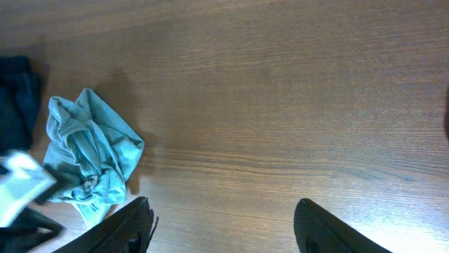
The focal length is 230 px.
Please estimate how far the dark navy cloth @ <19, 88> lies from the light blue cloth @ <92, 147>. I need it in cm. roughly 25.0 cm
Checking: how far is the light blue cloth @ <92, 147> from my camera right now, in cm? Roughly 40.0 cm from the viewpoint.
